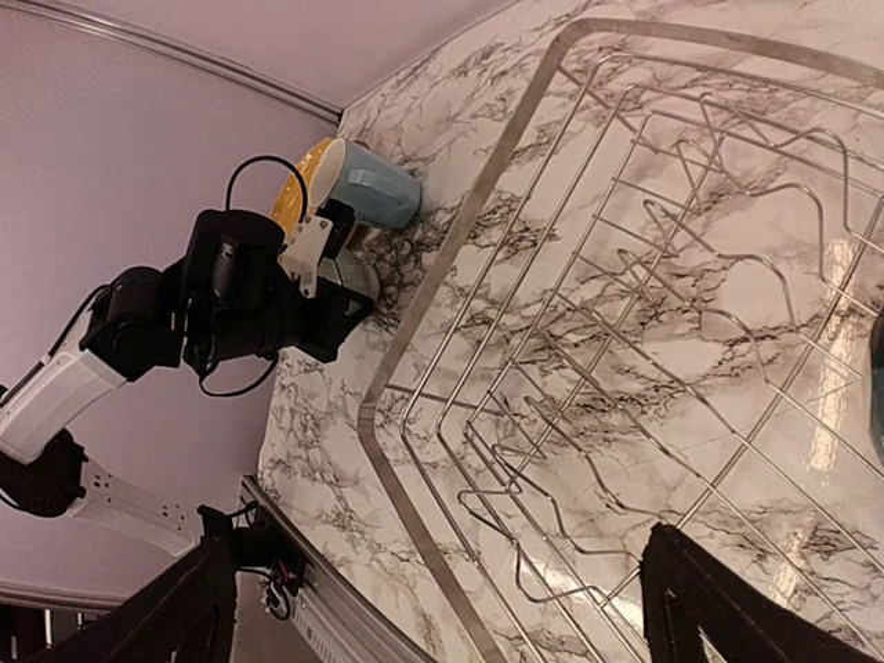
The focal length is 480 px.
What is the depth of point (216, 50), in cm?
70.5
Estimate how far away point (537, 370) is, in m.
0.35
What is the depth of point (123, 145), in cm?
66.2
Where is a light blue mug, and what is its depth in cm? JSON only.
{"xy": [354, 176], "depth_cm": 45.7}
